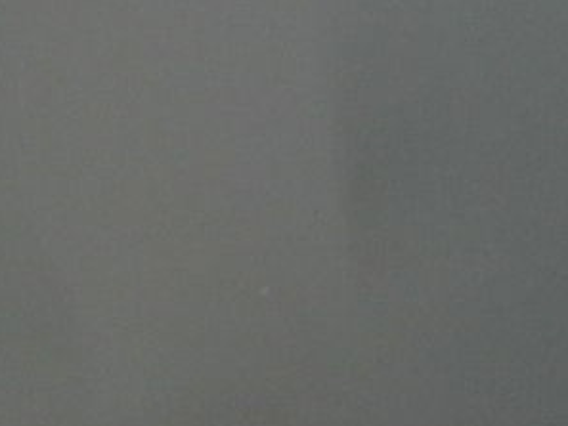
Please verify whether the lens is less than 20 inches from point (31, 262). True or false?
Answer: True.
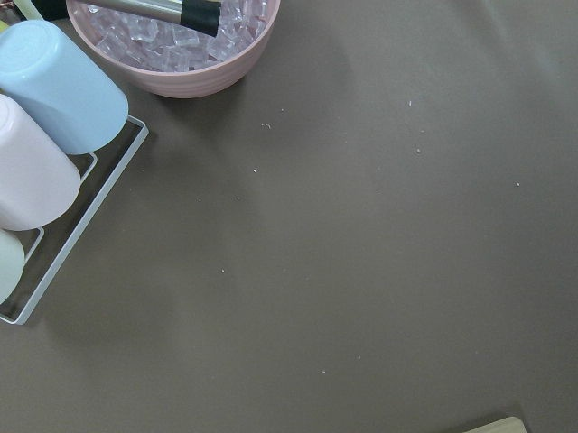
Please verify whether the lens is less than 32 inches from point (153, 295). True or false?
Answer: True.
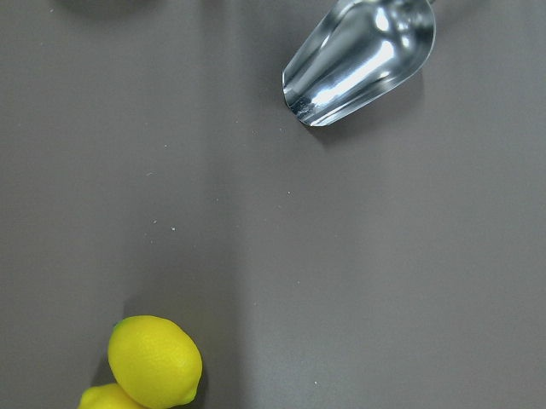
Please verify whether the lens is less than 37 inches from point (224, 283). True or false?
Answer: True.
